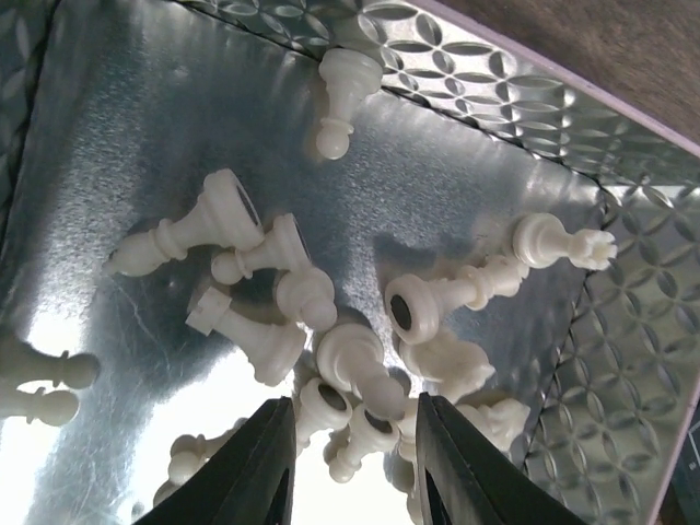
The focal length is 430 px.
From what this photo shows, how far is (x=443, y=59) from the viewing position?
0.092 meters

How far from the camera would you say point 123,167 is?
10.2cm

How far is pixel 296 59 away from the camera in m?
0.110

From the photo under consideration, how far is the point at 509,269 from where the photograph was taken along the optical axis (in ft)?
0.434

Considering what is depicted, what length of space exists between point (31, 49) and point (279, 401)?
3.48 inches

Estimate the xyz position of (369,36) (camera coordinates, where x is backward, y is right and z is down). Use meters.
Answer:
(-0.090, 0.003, -0.049)

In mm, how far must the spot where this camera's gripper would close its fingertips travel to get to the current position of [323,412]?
23

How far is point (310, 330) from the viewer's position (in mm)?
124

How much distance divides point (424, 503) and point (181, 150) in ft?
0.318

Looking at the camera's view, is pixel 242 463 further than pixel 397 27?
No

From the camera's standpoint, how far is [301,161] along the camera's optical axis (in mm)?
115

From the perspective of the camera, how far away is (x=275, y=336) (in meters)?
0.109

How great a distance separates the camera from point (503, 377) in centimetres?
14.9

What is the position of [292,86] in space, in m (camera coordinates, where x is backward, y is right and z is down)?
(-0.111, -0.016, -0.047)

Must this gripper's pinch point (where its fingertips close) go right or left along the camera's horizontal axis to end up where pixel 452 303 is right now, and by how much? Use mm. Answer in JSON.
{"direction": "right", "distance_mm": 28}

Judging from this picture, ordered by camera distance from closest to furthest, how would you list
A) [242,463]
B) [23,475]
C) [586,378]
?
1. [242,463]
2. [23,475]
3. [586,378]

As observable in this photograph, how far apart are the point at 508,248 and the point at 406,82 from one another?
6.4 cm

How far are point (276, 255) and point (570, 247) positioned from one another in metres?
0.083

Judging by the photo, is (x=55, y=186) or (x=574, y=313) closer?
(x=55, y=186)

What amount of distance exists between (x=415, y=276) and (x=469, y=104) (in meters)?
0.048

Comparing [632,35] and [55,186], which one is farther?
[632,35]

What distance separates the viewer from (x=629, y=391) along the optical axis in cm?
12.8

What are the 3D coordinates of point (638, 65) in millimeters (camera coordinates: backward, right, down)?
(-151, 101, -72)

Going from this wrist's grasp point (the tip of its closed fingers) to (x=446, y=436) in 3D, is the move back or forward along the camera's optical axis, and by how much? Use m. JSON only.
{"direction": "back", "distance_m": 0.025}

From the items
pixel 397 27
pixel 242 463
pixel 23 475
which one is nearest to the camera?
pixel 242 463

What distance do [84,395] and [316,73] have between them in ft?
0.332

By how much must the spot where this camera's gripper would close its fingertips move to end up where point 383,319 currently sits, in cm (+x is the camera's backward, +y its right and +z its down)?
(-3.6, 0.8, -1.8)
